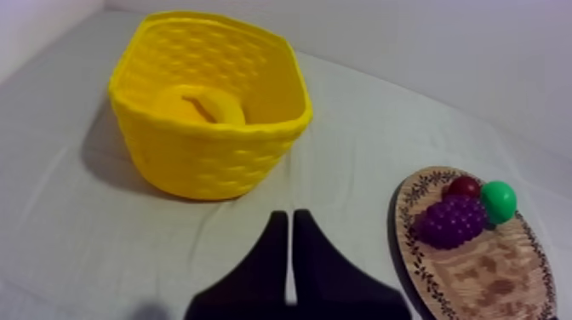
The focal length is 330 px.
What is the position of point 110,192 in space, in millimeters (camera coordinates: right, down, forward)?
(-186, 32, 314)

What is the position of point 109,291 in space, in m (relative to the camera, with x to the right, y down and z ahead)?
(-0.152, 0.112, 0.239)

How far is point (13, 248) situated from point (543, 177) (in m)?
1.002

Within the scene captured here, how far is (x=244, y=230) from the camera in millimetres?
332

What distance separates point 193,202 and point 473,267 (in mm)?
367

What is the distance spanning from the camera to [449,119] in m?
0.656

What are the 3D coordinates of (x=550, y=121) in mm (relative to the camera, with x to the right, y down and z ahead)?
(736, -115, 689)

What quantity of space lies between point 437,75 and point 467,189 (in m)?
0.343

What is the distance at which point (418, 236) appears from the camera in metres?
0.377

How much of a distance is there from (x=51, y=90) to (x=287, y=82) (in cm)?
35.9

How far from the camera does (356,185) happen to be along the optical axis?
431mm

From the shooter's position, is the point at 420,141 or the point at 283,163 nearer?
the point at 283,163

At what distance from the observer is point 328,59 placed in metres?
0.669

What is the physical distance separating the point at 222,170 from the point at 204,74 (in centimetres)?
21.0

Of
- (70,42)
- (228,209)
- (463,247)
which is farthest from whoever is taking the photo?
(70,42)

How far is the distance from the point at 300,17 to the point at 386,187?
38.2 centimetres

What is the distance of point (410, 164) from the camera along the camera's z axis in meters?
0.498

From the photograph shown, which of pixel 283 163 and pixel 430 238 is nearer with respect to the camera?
pixel 430 238

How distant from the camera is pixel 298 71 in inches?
14.45

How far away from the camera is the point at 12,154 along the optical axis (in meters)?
0.300

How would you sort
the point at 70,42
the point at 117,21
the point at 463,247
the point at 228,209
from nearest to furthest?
the point at 228,209 → the point at 463,247 → the point at 70,42 → the point at 117,21

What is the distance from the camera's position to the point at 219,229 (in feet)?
1.065

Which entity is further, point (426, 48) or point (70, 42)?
point (426, 48)
